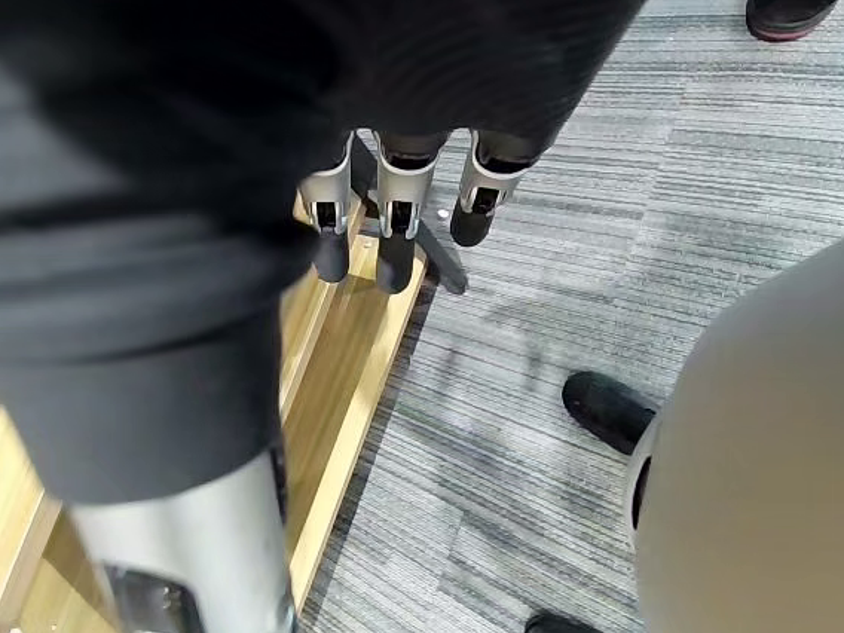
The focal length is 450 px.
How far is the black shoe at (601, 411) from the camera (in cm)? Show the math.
Actual span ≈ 6.6 cm
Edge pixels: (590, 431), (619, 383)
Apparent span = sqrt((619 - 590)^2 + (431 - 383)^2) = 56 px
Distance from the camera = focal length * actual span / apparent span = 450 * 6.6 / 56 = 53.0 cm
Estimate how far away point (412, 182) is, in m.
0.134
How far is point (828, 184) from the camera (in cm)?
47.5
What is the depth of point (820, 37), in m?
0.507
